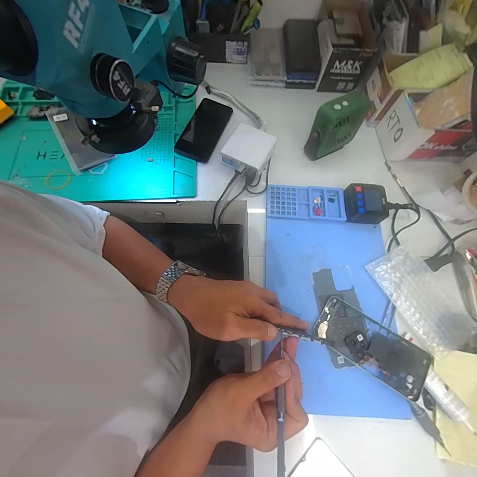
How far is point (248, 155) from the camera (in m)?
0.430
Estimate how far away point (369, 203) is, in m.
0.410
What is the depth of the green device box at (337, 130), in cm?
43.5
